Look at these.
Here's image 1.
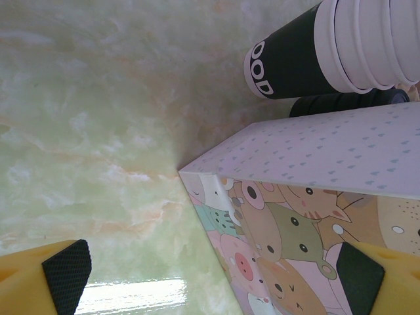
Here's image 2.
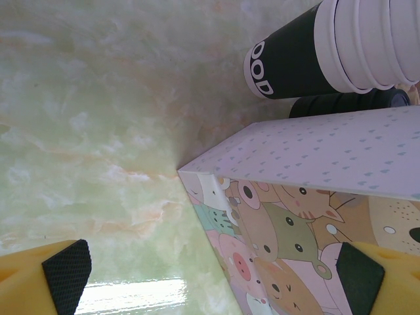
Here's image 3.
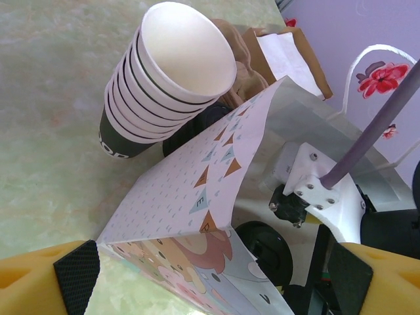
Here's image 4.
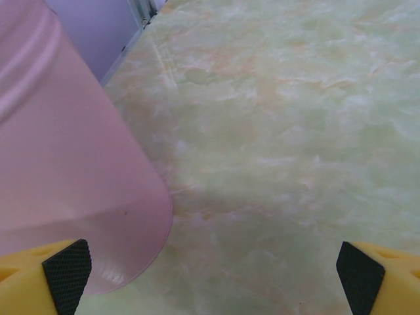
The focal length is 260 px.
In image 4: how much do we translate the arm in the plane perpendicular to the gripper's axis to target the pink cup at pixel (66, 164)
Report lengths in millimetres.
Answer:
That's 58 millimeters left and 21 millimeters up.
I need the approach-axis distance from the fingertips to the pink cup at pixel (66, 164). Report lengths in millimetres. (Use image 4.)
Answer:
17 millimeters along the approach axis.
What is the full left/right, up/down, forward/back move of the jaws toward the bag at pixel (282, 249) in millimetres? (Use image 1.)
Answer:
46 millimeters right, 65 millimeters down and 52 millimeters forward.
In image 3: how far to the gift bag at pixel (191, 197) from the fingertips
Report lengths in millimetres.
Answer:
70 millimeters from the fingertips.
